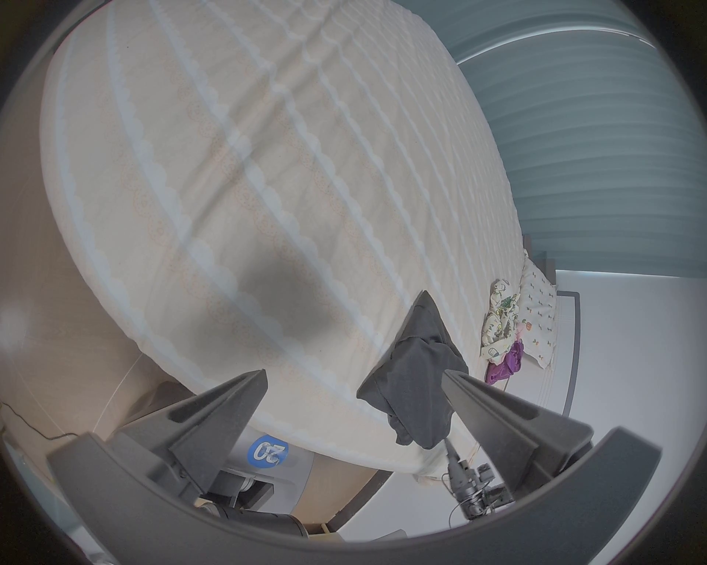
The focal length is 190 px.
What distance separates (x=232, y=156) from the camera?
0.130 meters

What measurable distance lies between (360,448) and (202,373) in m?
0.252

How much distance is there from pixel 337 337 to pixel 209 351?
0.126m

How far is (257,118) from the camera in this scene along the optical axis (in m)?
0.137

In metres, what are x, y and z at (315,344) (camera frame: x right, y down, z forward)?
(-0.038, 0.062, 0.187)

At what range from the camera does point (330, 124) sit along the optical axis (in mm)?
184

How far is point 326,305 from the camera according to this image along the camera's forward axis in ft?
0.638

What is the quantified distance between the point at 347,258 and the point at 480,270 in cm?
44.5

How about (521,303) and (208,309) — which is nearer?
(208,309)

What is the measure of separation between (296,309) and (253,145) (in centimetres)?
15.9

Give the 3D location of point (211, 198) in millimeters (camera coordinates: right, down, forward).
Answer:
(-114, -68, 125)

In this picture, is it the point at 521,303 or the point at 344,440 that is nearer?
the point at 344,440

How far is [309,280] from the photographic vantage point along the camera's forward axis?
182 millimetres

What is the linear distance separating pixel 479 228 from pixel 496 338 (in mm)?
333

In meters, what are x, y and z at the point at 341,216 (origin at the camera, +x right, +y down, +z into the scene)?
(-0.012, -0.072, 0.202)

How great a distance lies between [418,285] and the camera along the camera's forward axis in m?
0.290

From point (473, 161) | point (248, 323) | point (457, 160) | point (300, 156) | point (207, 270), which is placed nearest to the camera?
point (207, 270)

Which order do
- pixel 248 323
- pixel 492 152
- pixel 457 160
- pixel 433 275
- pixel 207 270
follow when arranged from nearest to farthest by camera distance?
pixel 207 270 → pixel 248 323 → pixel 433 275 → pixel 457 160 → pixel 492 152

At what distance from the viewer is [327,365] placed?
0.196 meters

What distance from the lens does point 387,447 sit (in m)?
0.273

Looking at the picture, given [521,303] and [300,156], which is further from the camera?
[521,303]

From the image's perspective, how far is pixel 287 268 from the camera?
0.169 m

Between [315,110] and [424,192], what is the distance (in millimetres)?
211
